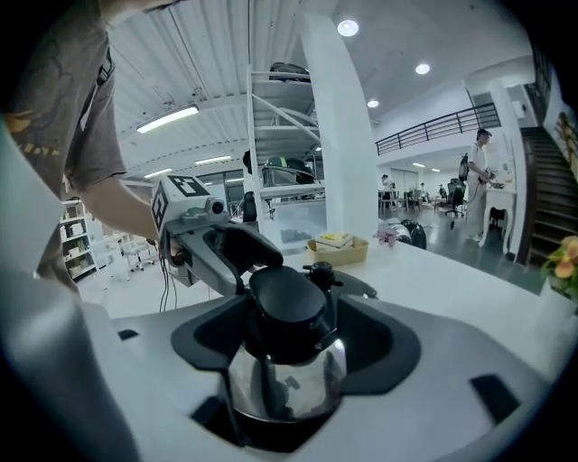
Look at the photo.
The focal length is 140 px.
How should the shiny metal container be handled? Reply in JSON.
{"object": "shiny metal container", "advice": "Grip it gently but firmly around the sides and keep it upright."}
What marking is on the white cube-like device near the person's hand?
It has a black-and-white square marker pattern on it.
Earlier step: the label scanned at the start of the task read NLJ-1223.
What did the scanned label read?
The scanned label read NLJ-1223.
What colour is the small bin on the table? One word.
Yellow
Any idea how far the spot at (297, 245) is from the handle located at (286, 299), in inches?
37.1 in
